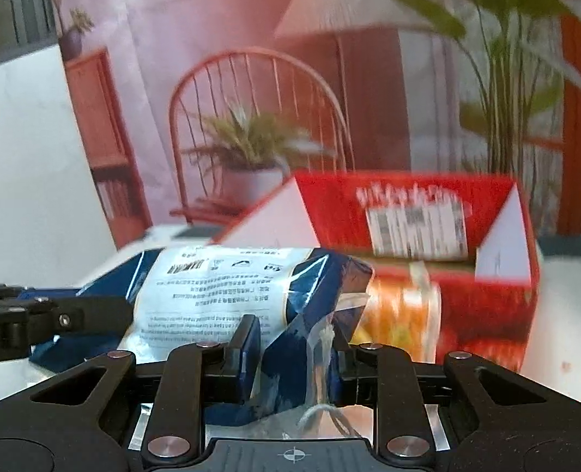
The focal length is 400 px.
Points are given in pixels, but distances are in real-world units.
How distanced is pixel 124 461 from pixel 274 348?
0.079 meters

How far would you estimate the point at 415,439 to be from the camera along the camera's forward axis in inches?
2.29

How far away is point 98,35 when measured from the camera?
805 mm

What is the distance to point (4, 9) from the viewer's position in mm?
968

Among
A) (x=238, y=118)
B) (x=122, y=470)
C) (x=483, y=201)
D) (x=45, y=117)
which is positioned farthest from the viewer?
(x=45, y=117)

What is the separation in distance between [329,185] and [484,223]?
0.672 feet

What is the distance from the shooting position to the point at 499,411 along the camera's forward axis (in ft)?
0.205

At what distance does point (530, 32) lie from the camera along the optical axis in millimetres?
499

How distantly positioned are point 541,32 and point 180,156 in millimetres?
760

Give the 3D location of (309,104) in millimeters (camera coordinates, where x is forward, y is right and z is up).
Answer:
(712, 34, 235)

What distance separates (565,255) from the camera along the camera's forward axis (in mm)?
475

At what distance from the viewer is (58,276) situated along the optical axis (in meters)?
1.191

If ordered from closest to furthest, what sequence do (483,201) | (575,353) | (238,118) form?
1. (575,353)
2. (483,201)
3. (238,118)

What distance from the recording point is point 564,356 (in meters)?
0.326

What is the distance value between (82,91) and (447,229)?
0.915 m

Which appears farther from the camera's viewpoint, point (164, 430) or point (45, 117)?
point (45, 117)

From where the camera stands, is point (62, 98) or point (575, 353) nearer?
point (575, 353)

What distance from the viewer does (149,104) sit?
0.847 metres

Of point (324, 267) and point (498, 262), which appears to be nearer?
point (324, 267)

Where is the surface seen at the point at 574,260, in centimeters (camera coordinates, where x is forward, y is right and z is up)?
(46.1, 38.7, -3.4)

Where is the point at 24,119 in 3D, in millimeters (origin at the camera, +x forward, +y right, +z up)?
(1011, -802, 349)

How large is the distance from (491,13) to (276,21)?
14.55 inches

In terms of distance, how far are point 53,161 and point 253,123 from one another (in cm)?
73.7
